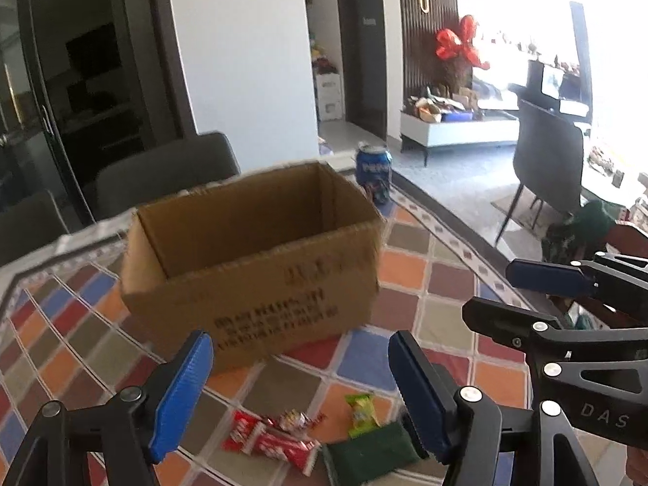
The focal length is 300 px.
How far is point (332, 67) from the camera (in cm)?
311.6
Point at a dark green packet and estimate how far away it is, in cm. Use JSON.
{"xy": [370, 455], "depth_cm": 21.9}
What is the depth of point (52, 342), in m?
0.349
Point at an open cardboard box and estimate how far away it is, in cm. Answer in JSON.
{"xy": [255, 261], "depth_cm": 22.3}
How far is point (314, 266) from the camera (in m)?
0.247
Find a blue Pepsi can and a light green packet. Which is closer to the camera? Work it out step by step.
Blue Pepsi can: at (373, 171), depth ≈ 47.5 cm
Light green packet: at (363, 413), depth ≈ 24.7 cm
Compare the depths: 24.7 < 47.5
Answer: light green packet
